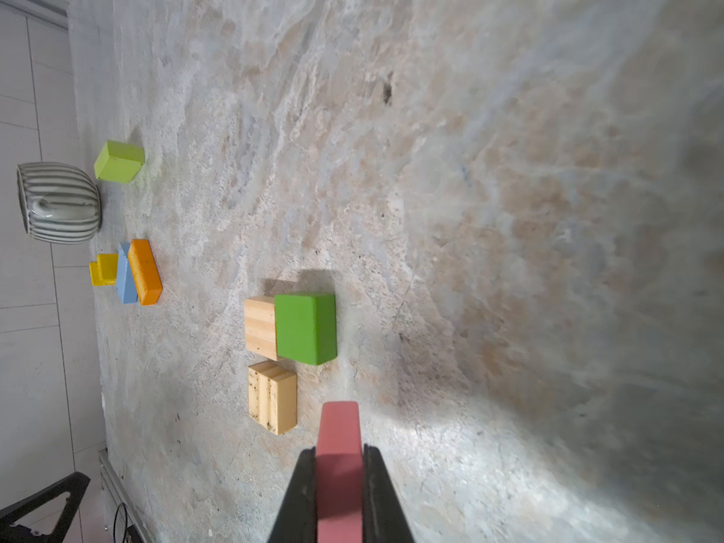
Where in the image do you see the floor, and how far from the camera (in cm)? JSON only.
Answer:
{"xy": [486, 235], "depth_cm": 10.5}

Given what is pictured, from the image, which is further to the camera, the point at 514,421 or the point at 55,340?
the point at 55,340

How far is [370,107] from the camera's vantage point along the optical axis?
13.1cm

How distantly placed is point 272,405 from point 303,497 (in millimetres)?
101

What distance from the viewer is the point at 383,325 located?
0.430 ft

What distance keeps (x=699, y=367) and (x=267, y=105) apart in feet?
0.646

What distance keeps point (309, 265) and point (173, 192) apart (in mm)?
180

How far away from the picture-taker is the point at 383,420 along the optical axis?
0.133 m

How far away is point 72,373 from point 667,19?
791mm

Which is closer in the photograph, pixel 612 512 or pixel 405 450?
pixel 612 512

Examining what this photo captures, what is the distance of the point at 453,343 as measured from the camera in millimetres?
113

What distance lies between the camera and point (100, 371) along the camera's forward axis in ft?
1.636

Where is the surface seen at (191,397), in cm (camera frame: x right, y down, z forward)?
(-15.7, 10.8, 26.2)

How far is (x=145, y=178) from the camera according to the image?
30.0 cm

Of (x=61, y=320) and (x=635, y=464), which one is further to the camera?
(x=61, y=320)

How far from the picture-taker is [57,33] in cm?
50.1

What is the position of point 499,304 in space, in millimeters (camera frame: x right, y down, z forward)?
(45, 11, 103)

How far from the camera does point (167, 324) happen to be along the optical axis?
0.288 m
